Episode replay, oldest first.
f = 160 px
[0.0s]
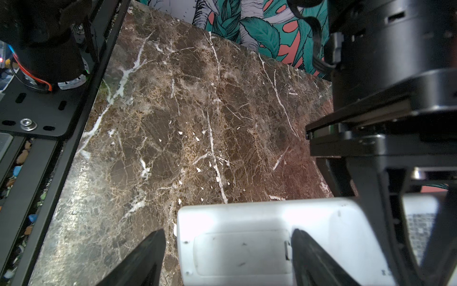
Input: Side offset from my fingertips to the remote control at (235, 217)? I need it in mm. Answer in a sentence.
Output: It comes to 7mm to the right.
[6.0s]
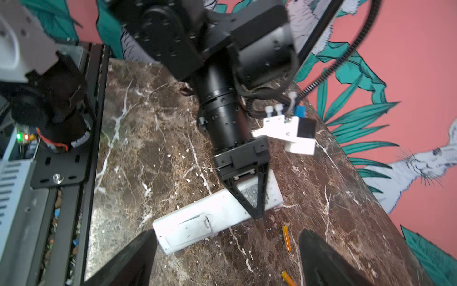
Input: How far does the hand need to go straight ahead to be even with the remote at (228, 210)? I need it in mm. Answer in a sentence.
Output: The remote at (228, 210) is 99mm ahead.
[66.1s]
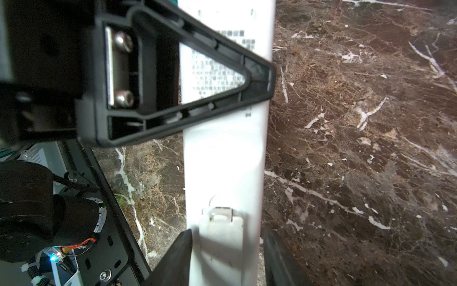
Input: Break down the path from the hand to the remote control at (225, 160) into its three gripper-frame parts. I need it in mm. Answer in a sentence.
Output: The remote control at (225, 160) is 0mm to the right, 41mm up and 16mm forward.
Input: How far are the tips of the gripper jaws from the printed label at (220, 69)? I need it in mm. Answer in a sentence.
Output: The fingertips are 88mm from the printed label at (220, 69).
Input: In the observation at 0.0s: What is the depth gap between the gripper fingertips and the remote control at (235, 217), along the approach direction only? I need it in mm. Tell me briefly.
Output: 12mm along the approach axis.
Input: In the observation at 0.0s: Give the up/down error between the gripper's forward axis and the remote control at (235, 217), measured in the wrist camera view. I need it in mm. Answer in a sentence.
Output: Moving 3mm up aligns it.
